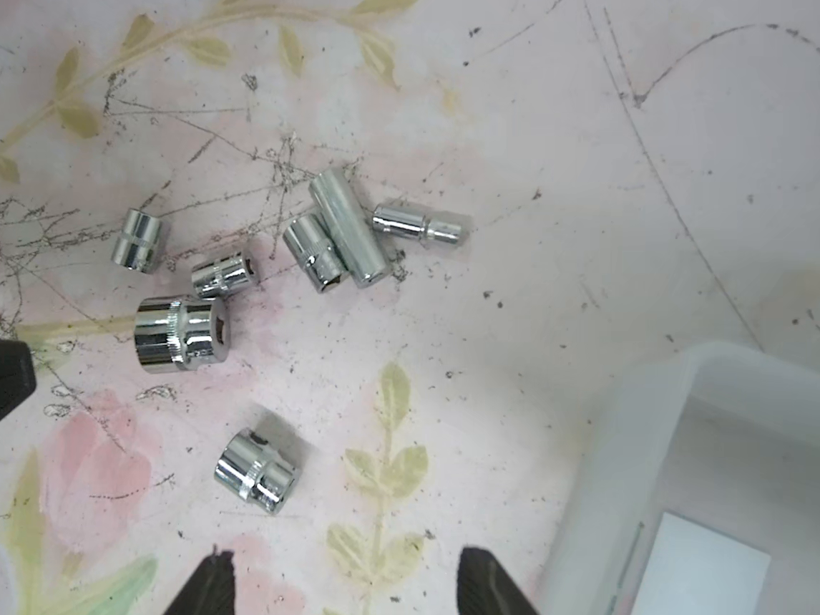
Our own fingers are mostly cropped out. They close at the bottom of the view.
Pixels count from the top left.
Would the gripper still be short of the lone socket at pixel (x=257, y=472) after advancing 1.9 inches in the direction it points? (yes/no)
yes
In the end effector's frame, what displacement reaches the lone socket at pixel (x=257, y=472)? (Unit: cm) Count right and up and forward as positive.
[-3, -6, 8]
